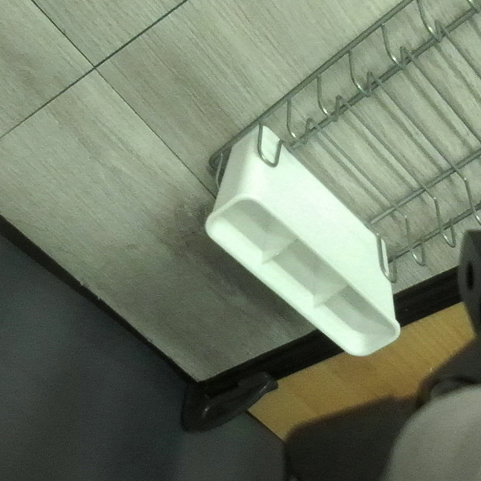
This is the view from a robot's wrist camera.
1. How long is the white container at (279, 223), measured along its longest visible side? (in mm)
163 mm
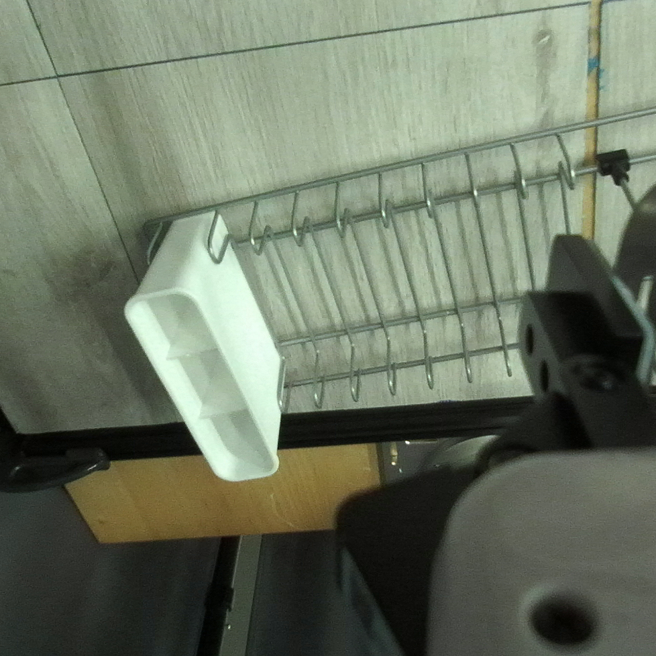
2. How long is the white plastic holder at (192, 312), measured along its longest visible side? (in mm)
167 mm
